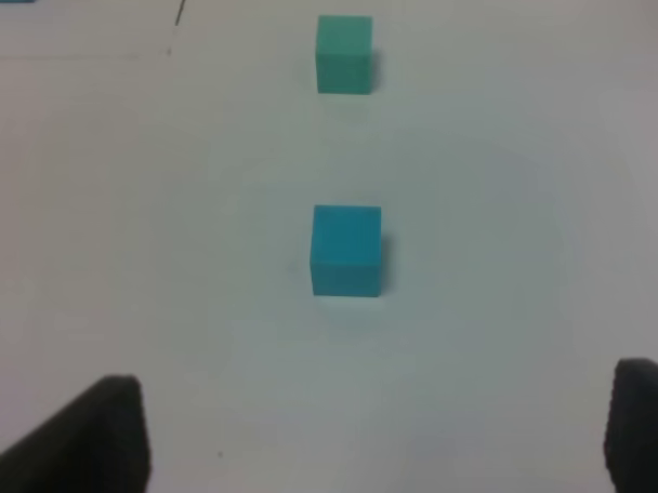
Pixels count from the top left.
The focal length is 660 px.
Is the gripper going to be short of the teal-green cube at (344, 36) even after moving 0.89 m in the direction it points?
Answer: No
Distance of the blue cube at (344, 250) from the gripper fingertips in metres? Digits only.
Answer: 0.256
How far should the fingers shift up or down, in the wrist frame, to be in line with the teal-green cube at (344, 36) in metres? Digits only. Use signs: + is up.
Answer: 0.021
